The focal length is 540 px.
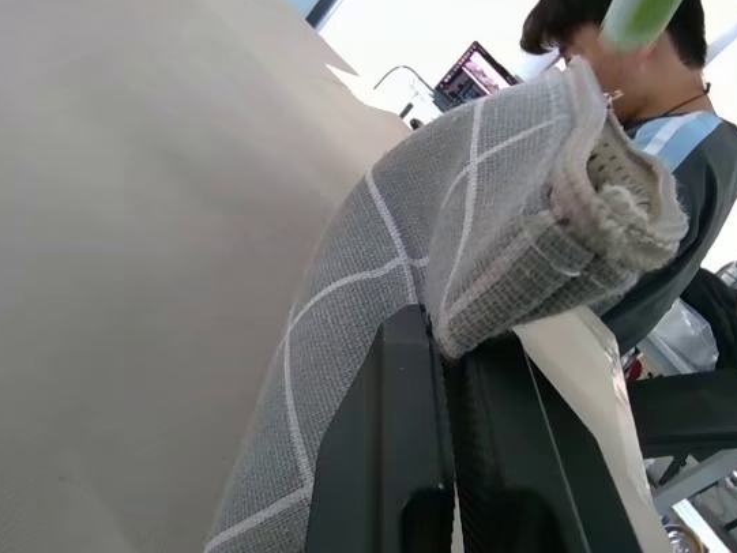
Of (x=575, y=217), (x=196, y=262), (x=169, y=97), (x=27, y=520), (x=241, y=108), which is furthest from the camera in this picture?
(x=241, y=108)

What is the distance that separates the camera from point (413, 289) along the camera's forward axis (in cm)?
11.2

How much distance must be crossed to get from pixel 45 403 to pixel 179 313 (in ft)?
0.141

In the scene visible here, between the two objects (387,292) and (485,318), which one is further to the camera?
(387,292)

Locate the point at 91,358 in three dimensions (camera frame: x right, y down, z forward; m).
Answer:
(-0.059, 0.018, 0.115)

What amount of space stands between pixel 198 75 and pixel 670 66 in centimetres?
80.9

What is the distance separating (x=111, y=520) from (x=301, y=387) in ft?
0.137

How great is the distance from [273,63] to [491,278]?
0.375 metres

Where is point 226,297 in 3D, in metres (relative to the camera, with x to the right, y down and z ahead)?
(-0.042, 0.006, 0.160)

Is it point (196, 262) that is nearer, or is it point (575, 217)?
point (575, 217)

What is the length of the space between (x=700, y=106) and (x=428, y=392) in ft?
3.175

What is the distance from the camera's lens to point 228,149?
23.8cm

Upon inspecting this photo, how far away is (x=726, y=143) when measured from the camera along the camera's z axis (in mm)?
792

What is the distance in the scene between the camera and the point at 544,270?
0.064 meters

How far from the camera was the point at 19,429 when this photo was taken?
0.096m

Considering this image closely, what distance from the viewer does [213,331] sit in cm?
14.3

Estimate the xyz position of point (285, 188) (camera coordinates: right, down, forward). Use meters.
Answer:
(-0.038, -0.040, 0.248)

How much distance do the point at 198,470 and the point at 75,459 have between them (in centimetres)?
2.2

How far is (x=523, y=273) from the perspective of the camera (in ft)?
0.212

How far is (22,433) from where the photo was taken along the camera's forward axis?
0.314 feet

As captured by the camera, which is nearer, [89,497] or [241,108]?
[89,497]

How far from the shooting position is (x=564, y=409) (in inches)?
2.51

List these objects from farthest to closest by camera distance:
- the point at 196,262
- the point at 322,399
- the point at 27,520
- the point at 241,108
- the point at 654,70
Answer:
the point at 654,70, the point at 241,108, the point at 196,262, the point at 322,399, the point at 27,520
